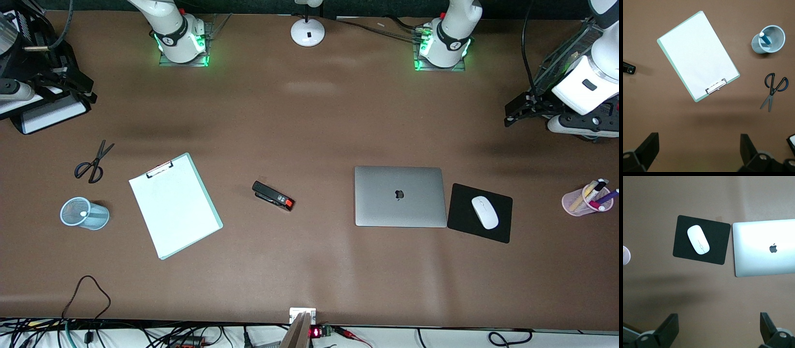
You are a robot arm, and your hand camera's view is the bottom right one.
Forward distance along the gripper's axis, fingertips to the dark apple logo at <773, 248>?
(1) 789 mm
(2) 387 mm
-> (2) 387 mm
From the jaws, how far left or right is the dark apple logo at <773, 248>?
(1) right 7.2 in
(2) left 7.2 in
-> (1) right 7.2 in
